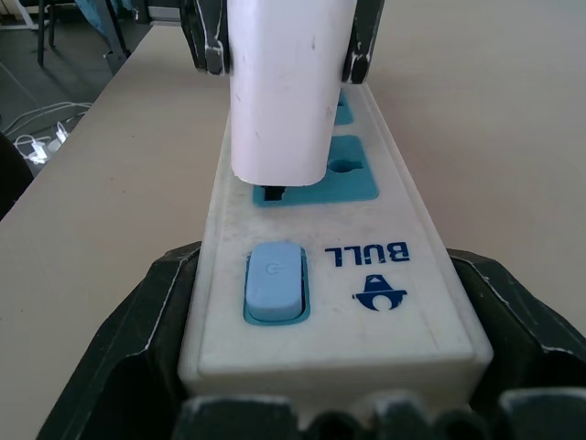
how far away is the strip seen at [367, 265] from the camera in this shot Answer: Roughly 0.076 meters
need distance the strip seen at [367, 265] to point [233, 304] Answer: Roughly 0.029 meters
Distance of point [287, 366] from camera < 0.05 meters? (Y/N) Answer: N
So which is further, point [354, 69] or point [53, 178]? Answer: Point [53, 178]
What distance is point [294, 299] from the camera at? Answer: Roughly 0.068 meters
